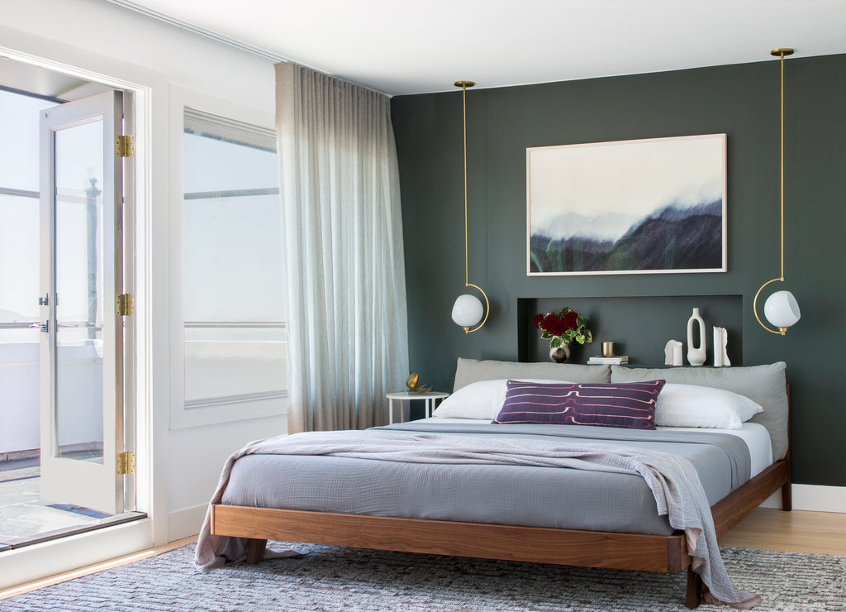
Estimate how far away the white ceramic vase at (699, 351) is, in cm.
510.2
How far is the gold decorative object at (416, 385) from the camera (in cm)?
542.6
